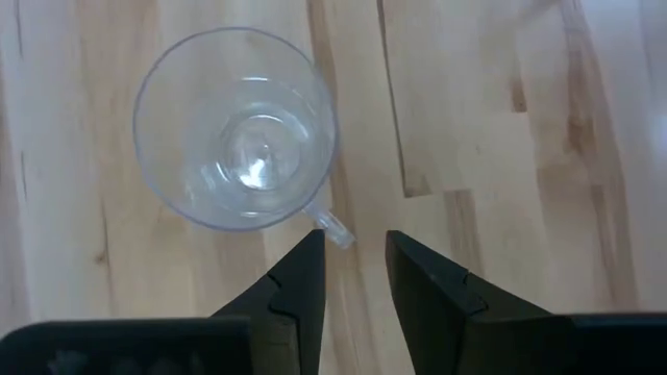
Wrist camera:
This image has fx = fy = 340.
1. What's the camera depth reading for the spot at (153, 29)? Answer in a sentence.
The depth is 20.1 centimeters.
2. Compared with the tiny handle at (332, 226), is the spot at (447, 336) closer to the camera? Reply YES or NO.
YES
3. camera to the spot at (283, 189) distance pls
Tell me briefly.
About 20.3 centimeters.
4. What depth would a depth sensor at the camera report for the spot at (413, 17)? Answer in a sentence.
It's roughly 21.3 centimeters from the lens.
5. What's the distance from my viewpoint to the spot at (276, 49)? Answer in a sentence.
I'd estimate 20.6 centimeters.
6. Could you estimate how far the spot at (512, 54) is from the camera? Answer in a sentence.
I'd estimate 21.7 centimeters.
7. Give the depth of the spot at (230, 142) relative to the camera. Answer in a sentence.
It's 20.2 centimeters away.
